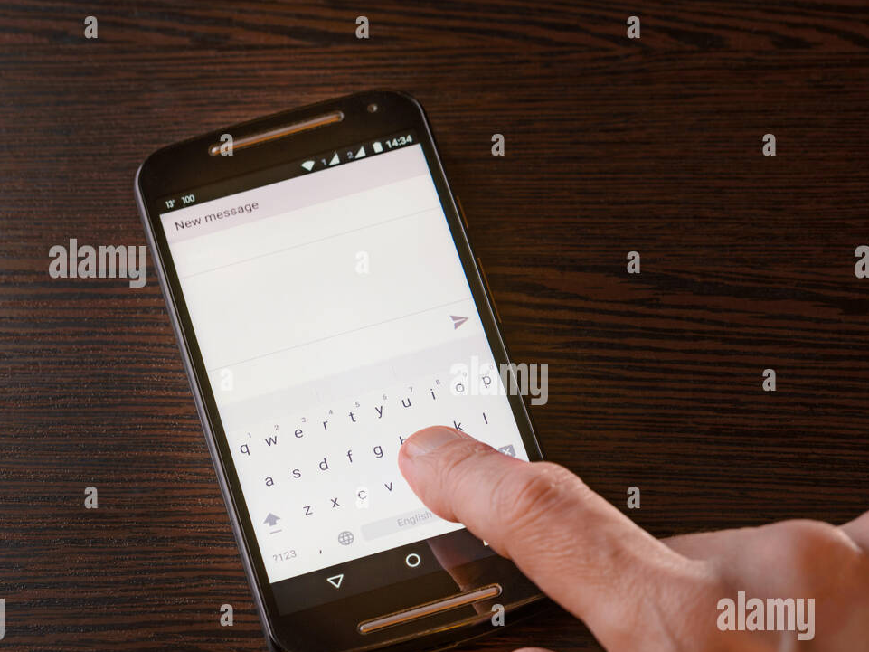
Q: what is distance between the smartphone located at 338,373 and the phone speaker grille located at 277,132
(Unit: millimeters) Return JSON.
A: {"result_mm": 62}
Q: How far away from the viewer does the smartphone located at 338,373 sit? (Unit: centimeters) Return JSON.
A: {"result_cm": 25.5}
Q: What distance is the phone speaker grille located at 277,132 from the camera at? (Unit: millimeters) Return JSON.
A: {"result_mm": 262}
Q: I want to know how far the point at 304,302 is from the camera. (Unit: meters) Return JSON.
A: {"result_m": 0.256}
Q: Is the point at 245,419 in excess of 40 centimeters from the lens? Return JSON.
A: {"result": false}
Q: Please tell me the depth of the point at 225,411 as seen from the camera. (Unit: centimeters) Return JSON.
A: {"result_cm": 25.4}
